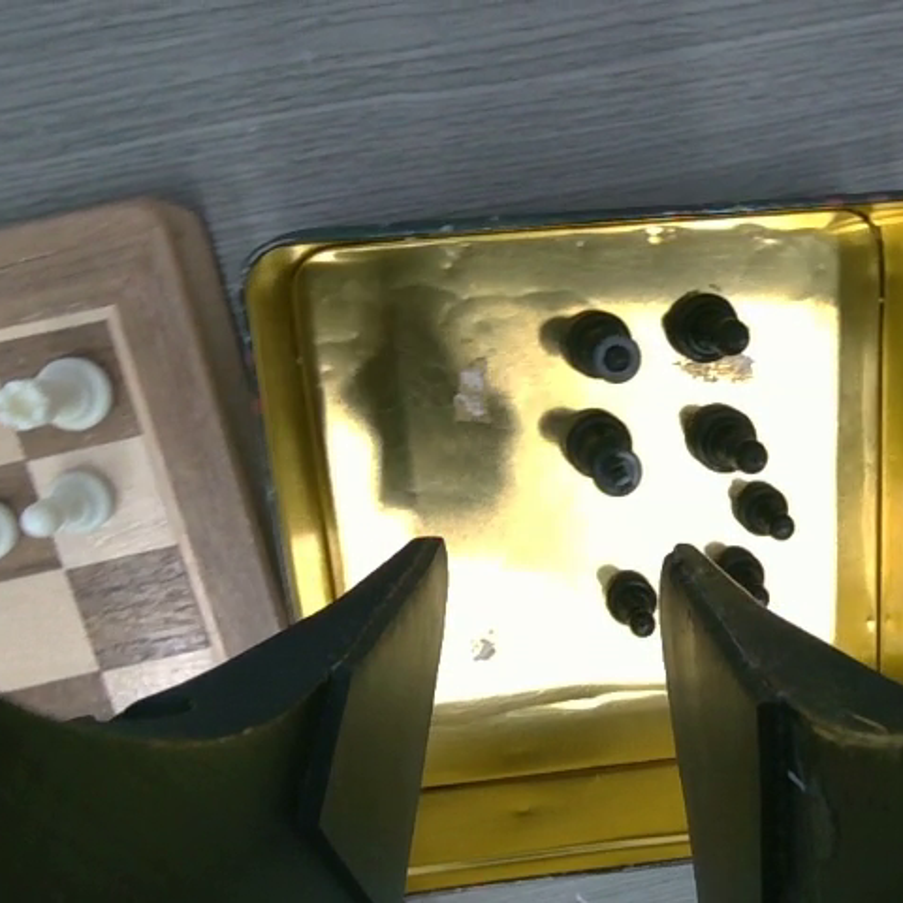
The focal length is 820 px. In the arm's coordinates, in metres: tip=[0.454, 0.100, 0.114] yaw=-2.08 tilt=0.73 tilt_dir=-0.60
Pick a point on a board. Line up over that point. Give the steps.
Board: at (106, 612)
Going straight down, the gripper lands at: (528, 475)
Offset right in the picture ≈ -0.114 m
Offset up in the picture ≈ -0.032 m
Picture right, in the arm's axes = (cos(yaw), sin(yaw)) = (cos(-2.08), sin(-2.08)) = (-0.487, -0.873)
Picture up, in the arm's axes = (-sin(yaw), cos(yaw)) = (0.873, -0.487)
Move = offset right × picture right + offset up × picture up = -0.114 × (-0.487, -0.873) + (-0.032) × (0.873, -0.487) = (0.028, 0.115) m
Target = tip + move = (0.454, 0.100) + (0.028, 0.115) = (0.482, 0.215) m
Length of the move = √(0.028² + 0.115²) = 0.118 m
Lined up before the move (within 0.02 m)? 0.118 ≥ 0.02, so no
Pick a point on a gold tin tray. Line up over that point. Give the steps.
Gold tin tray: at (399, 309)
Going straight down, the gripper lands at: (528, 475)
Offset right in the picture ≈ -0.036 m
Offset up in the picture ≈ 0.048 m
Picture right, in the arm's axes = (cos(yaw), sin(yaw)) = (cos(-2.08), sin(-2.08)) = (-0.487, -0.873)
Picture up, in the arm's axes = (-sin(yaw), cos(yaw)) = (0.873, -0.487)
Move = offset right × picture right + offset up × picture up = -0.036 × (-0.487, -0.873) + 0.048 × (0.873, -0.487) = (0.059, 0.008) m
Target = tip + move = (0.454, 0.100) + (0.059, 0.008) = (0.513, 0.108) m
Length of the move = √(0.059² + 0.008²) = 0.060 m
Lined up before the move (within 0.02 m)? 0.060 ≥ 0.02, so no
